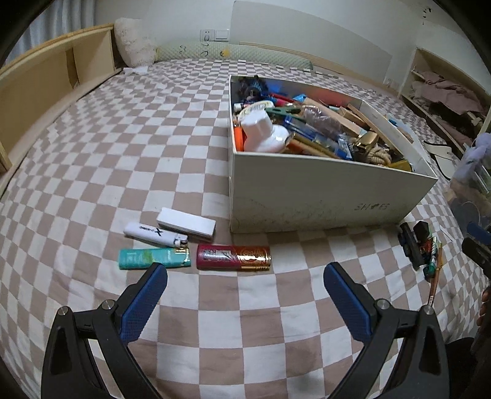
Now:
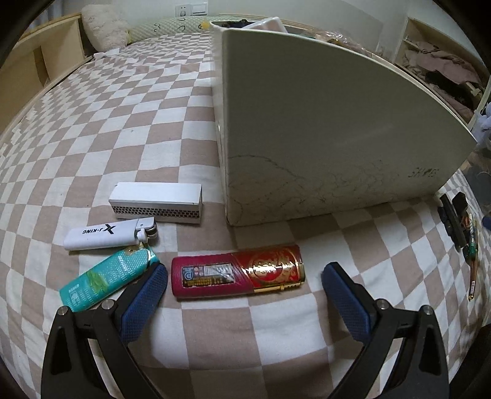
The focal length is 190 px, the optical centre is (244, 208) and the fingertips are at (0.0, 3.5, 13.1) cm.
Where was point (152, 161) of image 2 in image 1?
[184, 187]
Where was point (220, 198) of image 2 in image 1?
[227, 215]
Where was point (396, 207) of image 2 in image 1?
[351, 230]
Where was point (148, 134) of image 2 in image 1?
[181, 165]
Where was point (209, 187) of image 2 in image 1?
[221, 208]
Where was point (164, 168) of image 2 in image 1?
[193, 192]
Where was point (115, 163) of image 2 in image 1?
[158, 184]
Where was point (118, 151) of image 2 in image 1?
[159, 174]
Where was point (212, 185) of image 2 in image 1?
[223, 206]
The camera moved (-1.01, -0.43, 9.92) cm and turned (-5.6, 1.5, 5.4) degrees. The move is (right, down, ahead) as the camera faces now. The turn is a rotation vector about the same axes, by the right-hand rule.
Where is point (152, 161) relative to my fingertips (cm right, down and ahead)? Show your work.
Same point in image 1: (184, 187)
Lens distortion: too large to triangulate
Depth ≈ 15.8 cm
Right of the camera ≈ -8.6 cm
Down from the camera ≈ -4.3 cm
Offset = (right, down, depth) - fingertips = (-8.6, -4.3, 15.8) - (0.0, 3.5, 13.1) = (-8.6, -7.8, 2.7) cm
Would the fingertips close on that exact spot? no
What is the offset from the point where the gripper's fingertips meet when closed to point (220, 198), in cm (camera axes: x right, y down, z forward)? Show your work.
Same point in image 1: (227, 215)
Lens distortion: small
Corrected for the turn = (227, 215) rotated by (5.6, -1.5, -5.4) degrees = (222, 198)
Shift in x = 222 - 220 = 2 px, too small to triangulate
Depth ≈ 14.3 cm
Right of the camera = (x - centre x) × depth / focal length = (220 - 244) × 14.3 / 190 = -1.8 cm
Down from the camera = (y - centre y) × depth / focal length = (198 - 208) × 14.3 / 190 = -0.8 cm
Offset = (right, down, depth) - fingertips = (-1.8, -0.8, 14.3) - (0.0, 3.5, 13.1) = (-1.8, -4.3, 1.2) cm
Would the fingertips close on that exact spot? no
